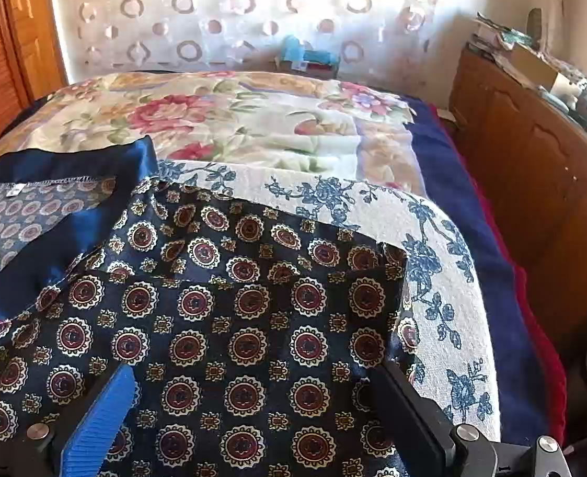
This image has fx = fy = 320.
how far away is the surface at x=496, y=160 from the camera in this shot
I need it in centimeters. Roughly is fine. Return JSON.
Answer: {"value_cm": 124}
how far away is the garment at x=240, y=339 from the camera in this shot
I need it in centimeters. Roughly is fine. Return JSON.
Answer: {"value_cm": 11}
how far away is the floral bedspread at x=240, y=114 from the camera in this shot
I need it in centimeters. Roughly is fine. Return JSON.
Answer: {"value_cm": 86}
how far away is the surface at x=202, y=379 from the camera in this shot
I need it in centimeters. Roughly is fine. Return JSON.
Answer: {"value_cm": 10}
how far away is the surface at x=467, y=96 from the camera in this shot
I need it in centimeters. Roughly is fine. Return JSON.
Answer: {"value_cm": 147}
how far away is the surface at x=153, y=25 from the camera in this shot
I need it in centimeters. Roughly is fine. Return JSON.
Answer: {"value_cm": 142}
